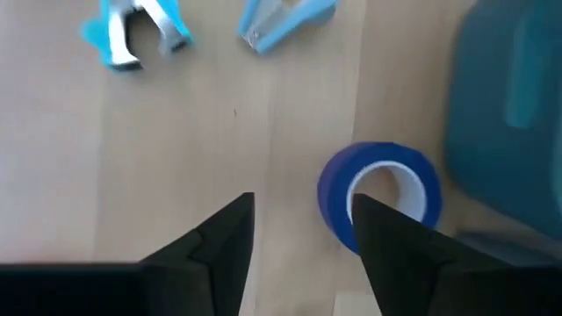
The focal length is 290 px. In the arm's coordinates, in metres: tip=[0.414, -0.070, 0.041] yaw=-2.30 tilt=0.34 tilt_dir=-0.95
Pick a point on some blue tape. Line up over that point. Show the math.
Blue tape: pixel (334, 193)
Spot straight below the gripper: (292, 186)
Error right in the picture ~ 0.018 m
Error up in the picture ~ 0.000 m
Picture right, in the arm's axes = (cos(yaw), sin(yaw)) = (cos(-2.30), sin(-2.30)) = (-0.666, -0.746)
Picture up, in the arm's axes = (-sin(yaw), cos(yaw)) = (0.746, -0.666)
Move = error right * picture right + error up * picture up = 0.018 * (-0.666, -0.746) + 0.000 * (0.746, -0.666) = (-0.012, -0.013) m
Target = tip + move = (0.414, -0.070) + (-0.012, -0.013) = (0.402, -0.083) m
Distance to move = sqrt((-0.012)**2 + (-0.013)**2) = 0.018 m
Lined up before moving (within 0.02 m)? 0.018 < 0.02, so yes
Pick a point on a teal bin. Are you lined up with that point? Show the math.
Teal bin: pixel (509, 105)
Spot straight below the gripper: (292, 186)
Error right in the picture ~ 0.084 m
Error up in the picture ~ 0.040 m
Picture right, in the arm's axes = (cos(yaw), sin(yaw)) = (cos(-2.30), sin(-2.30)) = (-0.666, -0.746)
Picture up, in the arm's axes = (-sin(yaw), cos(yaw)) = (0.746, -0.666)
Move = error right * picture right + error up * picture up = 0.084 * (-0.666, -0.746) + 0.040 * (0.746, -0.666) = (-0.026, -0.089) m
Target = tip + move = (0.414, -0.070) + (-0.026, -0.089) = (0.388, -0.159) m
Distance to move = sqrt((-0.026)**2 + (-0.089)**2) = 0.093 m
Lined up (within 0.02 m)? 0.093 >= 0.02, so no
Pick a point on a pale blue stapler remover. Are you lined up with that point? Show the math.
Pale blue stapler remover: pixel (118, 35)
Spot straight below the gripper: (292, 186)
Error right in the picture ~ -0.085 m
Error up in the picture ~ 0.074 m
Picture right, in the arm's axes = (cos(yaw), sin(yaw)) = (cos(-2.30), sin(-2.30)) = (-0.666, -0.746)
Picture up, in the arm's axes = (-sin(yaw), cos(yaw)) = (0.746, -0.666)
Move = error right * picture right + error up * picture up = -0.085 * (-0.666, -0.746) + 0.074 * (0.746, -0.666) = (0.112, 0.014) m
Target = tip + move = (0.414, -0.070) + (0.112, 0.014) = (0.526, -0.056) m
Distance to move = sqrt(0.112**2 + 0.014**2) = 0.113 m
Lined up (within 0.02 m)? 0.113 >= 0.02, so no
